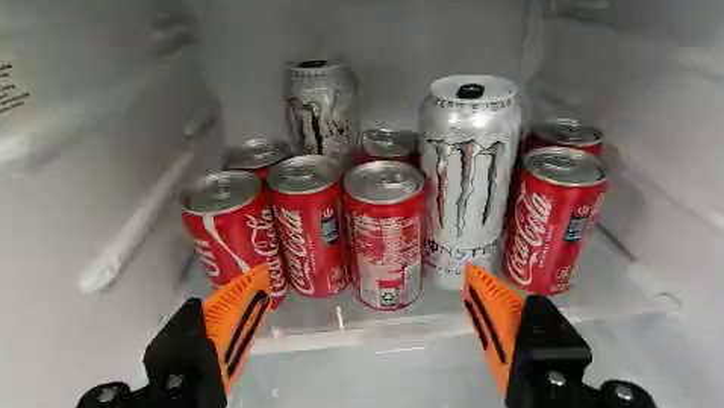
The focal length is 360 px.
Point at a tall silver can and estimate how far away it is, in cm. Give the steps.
Pixel: (465, 179)
Opposite edges: (427, 182), (509, 182)
Span in the image = 509 - 427 = 82 px
Actual span ≈ 5.4 cm
Depth = focal length · actual span / span in the image = 360 · 5.4 / 82 = 23.7 cm
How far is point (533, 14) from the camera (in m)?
0.422
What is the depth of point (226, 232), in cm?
23.0
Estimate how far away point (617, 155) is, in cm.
31.6
